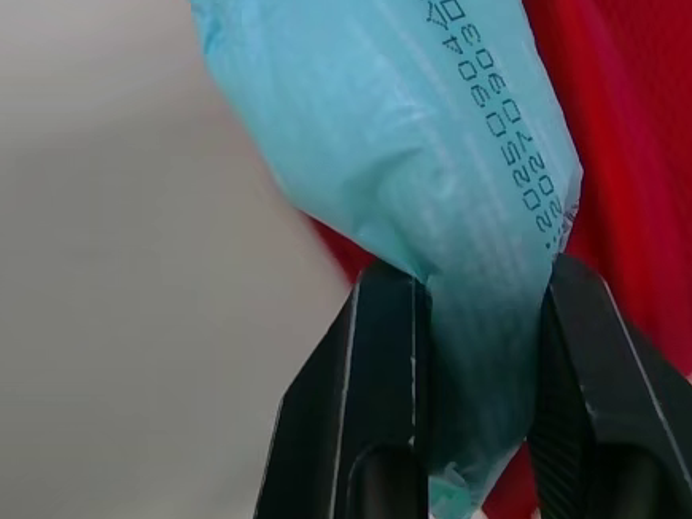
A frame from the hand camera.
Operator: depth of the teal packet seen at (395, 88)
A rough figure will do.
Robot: about 7 cm
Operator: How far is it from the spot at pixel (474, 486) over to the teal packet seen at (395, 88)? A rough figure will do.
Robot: about 5 cm
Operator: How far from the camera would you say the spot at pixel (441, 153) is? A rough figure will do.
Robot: about 7 cm
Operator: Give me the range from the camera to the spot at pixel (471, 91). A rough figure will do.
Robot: about 7 cm
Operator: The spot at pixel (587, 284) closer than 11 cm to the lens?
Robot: yes
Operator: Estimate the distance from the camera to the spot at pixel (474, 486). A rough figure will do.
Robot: about 8 cm
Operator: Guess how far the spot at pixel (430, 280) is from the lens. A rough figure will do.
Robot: about 7 cm
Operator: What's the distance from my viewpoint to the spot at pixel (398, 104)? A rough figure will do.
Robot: about 7 cm
